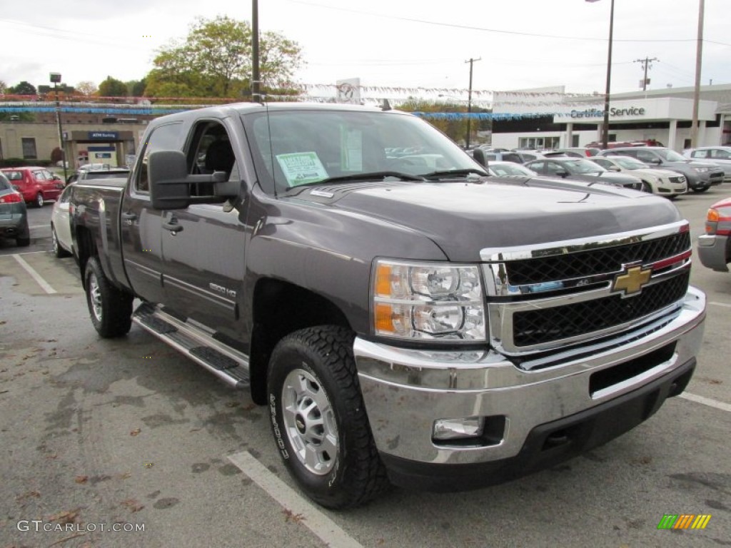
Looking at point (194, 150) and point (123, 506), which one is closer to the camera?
point (123, 506)

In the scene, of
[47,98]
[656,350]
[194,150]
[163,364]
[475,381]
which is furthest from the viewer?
[47,98]

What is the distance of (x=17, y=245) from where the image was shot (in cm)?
1424

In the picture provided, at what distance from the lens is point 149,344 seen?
234 inches

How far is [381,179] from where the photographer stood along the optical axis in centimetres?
357

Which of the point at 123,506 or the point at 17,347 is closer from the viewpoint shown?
the point at 123,506

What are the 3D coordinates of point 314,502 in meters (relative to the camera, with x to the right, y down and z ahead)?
(-0.25, 1.14, 3.04)

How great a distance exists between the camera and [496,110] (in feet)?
202

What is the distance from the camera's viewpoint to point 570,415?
2469 mm

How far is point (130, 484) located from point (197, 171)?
2111mm

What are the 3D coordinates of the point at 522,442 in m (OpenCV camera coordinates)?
(0.61, 0.65, 2.38)

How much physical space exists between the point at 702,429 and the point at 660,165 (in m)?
21.3

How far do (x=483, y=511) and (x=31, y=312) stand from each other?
6583 millimetres

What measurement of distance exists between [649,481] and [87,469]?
3.08m

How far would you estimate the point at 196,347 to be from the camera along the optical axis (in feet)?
13.7

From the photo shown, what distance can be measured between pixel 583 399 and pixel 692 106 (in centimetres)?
5355

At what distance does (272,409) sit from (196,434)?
97 cm

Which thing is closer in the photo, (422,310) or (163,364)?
(422,310)

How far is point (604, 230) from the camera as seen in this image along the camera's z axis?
8.66ft

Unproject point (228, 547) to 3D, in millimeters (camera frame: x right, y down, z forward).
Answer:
(-611, 1224, 2732)

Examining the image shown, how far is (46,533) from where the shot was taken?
2.90 m

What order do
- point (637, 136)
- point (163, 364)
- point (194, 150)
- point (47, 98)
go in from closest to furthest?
point (194, 150) → point (163, 364) → point (47, 98) → point (637, 136)

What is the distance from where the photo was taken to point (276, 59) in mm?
51531
